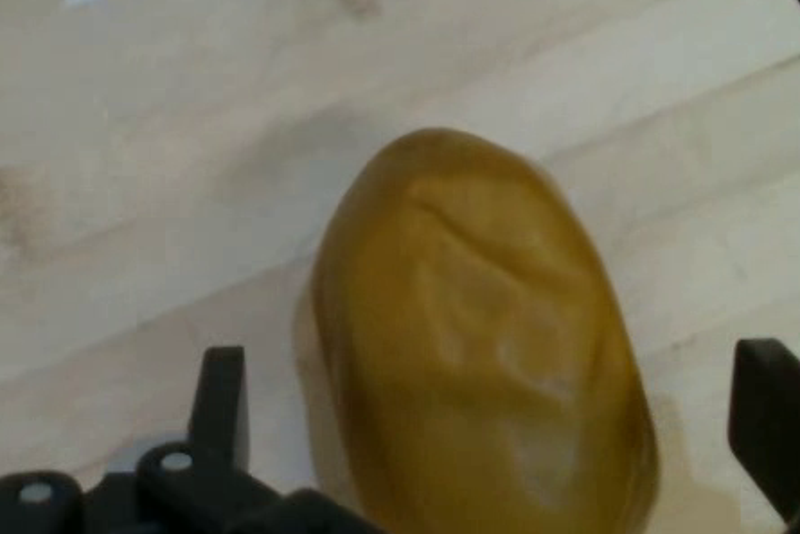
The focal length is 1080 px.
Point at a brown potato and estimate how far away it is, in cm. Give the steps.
Location: (493, 418)
Endpoints: (333, 386), (618, 311)
Apparent size = √((618 − 333)² + (386 − 311)²) = 295 px
Physical size ≈ 5.3 cm
Depth = focal length × physical size / apparent size = 1080 × 5.3 / 295 = 19.4 cm
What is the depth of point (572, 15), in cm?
26.6
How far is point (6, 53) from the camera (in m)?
0.274
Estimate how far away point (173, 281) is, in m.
0.252
